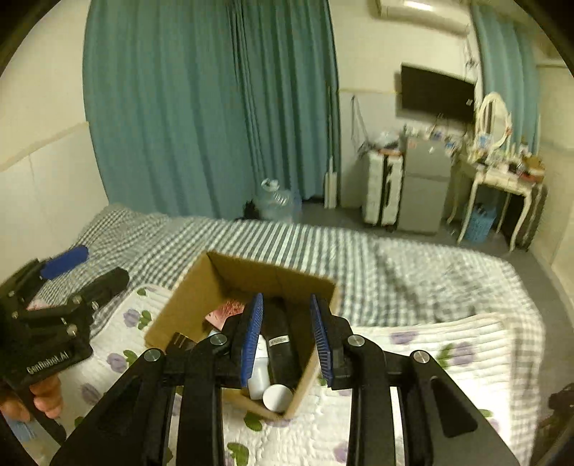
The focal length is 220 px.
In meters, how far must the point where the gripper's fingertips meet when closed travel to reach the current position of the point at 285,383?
0.20

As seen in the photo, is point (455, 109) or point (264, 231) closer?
point (264, 231)

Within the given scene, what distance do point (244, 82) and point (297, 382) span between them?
7.598 ft

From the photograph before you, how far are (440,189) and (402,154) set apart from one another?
1.409ft

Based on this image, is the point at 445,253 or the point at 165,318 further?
the point at 445,253

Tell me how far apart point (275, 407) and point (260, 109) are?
2.29 metres

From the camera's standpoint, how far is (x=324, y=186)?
2.19m

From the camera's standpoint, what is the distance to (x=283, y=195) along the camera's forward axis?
1662mm

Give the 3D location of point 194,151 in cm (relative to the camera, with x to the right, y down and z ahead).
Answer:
(-65.7, -63.7, 139.6)

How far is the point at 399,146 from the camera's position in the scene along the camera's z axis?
4.606ft

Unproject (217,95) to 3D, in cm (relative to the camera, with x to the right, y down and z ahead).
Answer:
(-57.6, -120.7, 148.5)

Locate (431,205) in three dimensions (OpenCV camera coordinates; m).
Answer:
(1.172, -0.285, 1.514)

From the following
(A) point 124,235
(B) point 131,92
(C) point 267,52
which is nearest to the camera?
(A) point 124,235

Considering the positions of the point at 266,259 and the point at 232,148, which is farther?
the point at 232,148

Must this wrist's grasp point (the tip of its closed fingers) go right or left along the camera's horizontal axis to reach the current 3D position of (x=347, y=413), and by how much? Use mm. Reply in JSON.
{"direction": "right", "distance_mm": 82}

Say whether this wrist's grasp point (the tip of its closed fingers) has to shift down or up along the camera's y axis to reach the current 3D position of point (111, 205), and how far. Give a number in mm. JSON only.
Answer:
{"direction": "up", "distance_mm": 204}

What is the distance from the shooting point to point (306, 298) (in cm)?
33.3

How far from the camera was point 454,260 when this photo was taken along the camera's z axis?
0.41m

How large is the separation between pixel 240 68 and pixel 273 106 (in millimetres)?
545

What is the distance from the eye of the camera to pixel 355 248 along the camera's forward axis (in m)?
0.47

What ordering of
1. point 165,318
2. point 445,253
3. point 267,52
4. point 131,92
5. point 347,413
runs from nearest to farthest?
point 347,413 < point 165,318 < point 445,253 < point 131,92 < point 267,52

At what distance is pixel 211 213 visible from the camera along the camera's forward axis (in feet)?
5.52

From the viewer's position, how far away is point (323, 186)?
86.98 inches

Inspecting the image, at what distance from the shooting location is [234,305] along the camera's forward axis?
37.5 centimetres

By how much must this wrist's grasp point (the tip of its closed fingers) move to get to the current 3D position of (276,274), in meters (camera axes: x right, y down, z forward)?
(-0.016, 0.013, 0.192)

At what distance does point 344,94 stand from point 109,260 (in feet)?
6.69

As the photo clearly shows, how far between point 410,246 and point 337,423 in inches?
16.55
